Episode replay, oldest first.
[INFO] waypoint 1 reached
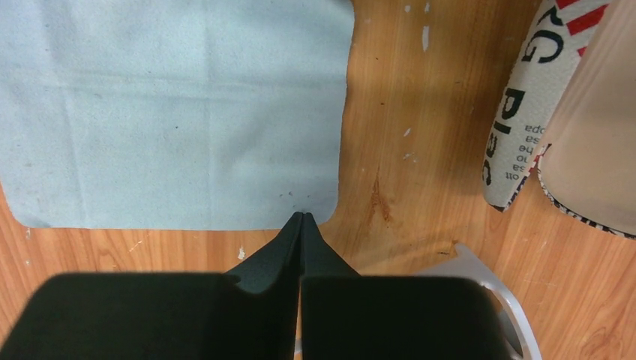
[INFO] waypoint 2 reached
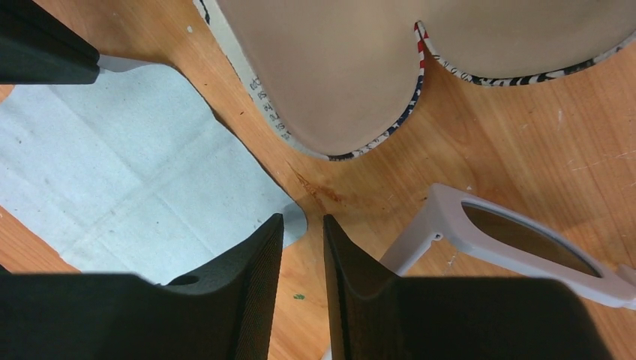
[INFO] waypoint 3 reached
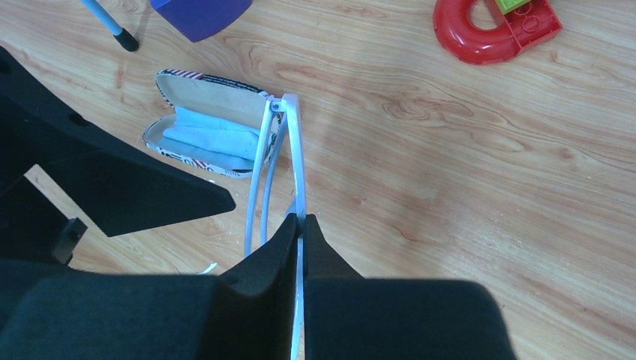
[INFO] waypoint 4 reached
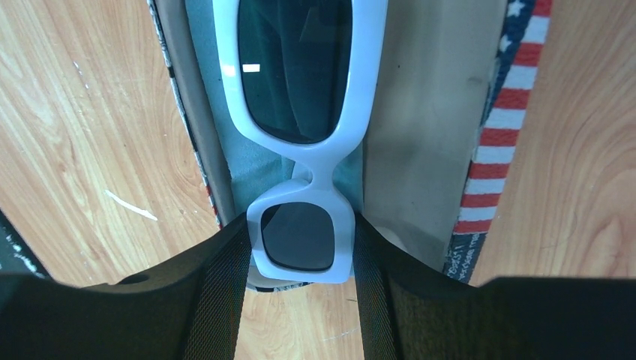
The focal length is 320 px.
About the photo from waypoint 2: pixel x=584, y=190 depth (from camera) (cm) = 12.7
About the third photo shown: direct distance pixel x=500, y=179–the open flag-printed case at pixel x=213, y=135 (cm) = 29.7
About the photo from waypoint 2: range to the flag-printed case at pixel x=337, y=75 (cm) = 9.6
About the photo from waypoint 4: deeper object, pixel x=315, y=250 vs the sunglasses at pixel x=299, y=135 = pixel x=315, y=250
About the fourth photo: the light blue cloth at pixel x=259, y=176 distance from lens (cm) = 12.2
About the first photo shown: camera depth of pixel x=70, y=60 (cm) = 11.9
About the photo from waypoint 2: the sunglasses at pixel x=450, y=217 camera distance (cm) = 10.5
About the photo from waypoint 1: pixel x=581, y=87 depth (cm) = 12.9
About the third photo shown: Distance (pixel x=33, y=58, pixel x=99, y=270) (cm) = 35.2
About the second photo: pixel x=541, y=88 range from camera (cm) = 11.4
